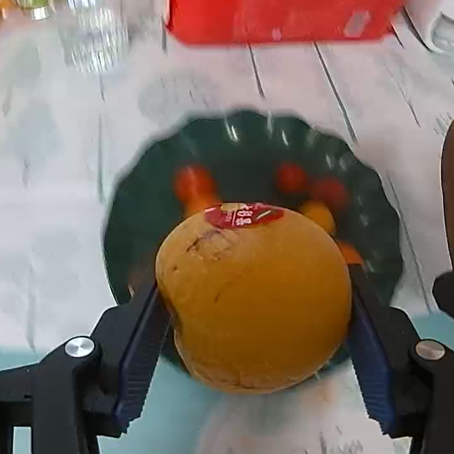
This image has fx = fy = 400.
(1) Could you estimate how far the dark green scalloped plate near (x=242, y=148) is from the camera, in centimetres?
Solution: About 35.7 cm
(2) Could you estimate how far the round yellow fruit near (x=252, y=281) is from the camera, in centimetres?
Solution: About 8.5 cm
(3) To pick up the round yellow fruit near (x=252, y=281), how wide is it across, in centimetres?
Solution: About 4.6 cm
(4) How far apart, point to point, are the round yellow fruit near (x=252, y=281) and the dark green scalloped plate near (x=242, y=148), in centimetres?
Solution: About 27.6 cm
